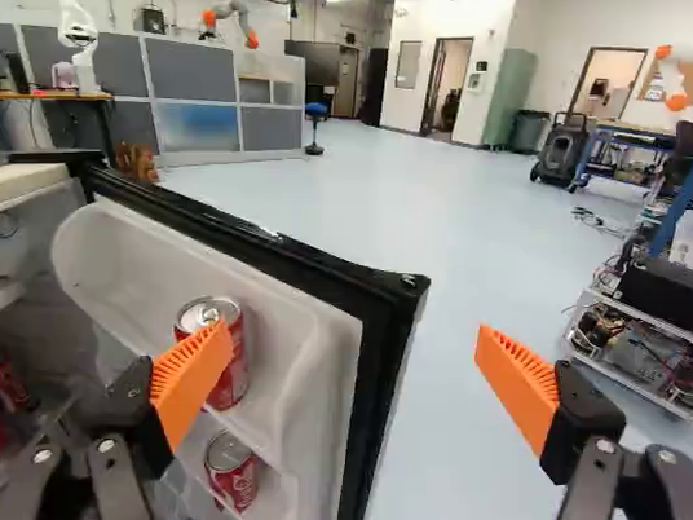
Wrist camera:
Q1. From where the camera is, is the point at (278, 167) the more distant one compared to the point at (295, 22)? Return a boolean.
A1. false

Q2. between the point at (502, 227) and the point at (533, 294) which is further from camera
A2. point at (502, 227)

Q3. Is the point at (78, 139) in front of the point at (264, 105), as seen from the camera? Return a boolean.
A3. true

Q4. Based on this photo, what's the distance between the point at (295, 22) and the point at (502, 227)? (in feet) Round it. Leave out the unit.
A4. 25

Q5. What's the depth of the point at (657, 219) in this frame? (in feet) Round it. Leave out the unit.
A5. 8

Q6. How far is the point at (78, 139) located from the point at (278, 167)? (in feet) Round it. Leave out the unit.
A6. 6

